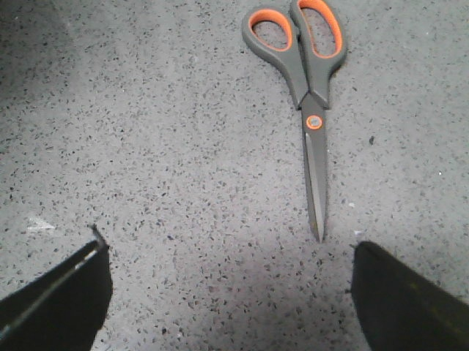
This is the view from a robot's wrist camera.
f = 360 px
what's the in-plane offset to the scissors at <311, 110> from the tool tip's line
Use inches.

right 2.1 inches; up 0.8 inches

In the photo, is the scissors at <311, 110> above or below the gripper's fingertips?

above

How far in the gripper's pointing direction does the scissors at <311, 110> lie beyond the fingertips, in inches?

5.9 inches

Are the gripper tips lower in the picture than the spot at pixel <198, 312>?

no

